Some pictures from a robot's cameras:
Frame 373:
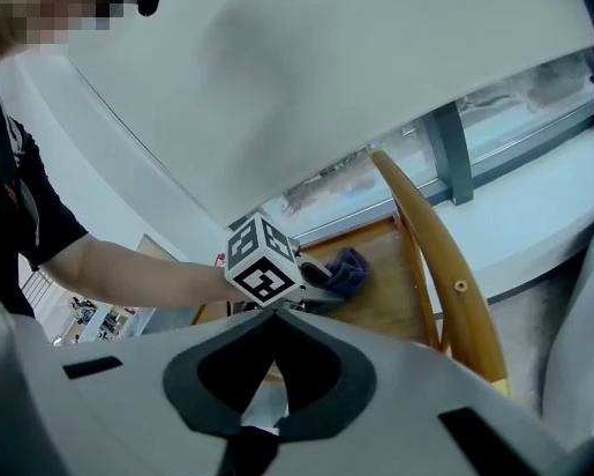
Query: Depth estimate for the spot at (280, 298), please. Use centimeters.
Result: 21.6 centimetres
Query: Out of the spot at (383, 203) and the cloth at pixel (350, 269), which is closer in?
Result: the cloth at pixel (350, 269)
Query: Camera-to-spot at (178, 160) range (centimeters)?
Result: 54.9 centimetres
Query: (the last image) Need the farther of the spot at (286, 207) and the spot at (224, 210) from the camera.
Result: the spot at (286, 207)
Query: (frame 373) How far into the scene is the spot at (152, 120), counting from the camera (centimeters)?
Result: 43.6 centimetres
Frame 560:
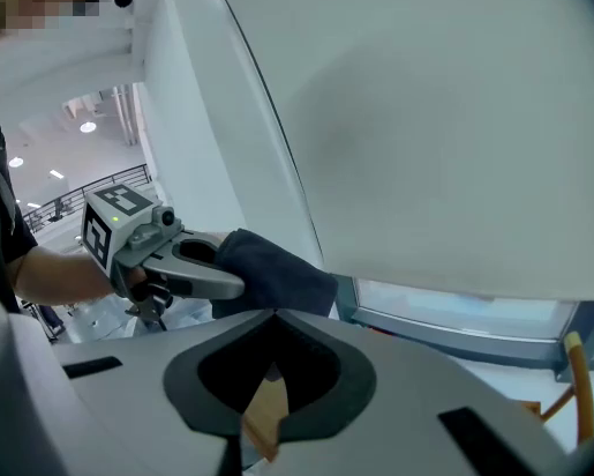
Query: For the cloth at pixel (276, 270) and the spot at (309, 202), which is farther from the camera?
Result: the spot at (309, 202)
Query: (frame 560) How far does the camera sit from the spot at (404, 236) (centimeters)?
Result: 39.7 centimetres
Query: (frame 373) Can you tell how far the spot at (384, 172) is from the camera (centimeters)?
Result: 23.3 centimetres
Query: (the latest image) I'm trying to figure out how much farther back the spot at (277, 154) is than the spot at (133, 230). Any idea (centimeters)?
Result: 41.4 centimetres
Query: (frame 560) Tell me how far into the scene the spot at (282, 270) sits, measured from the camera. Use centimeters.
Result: 17.0 centimetres
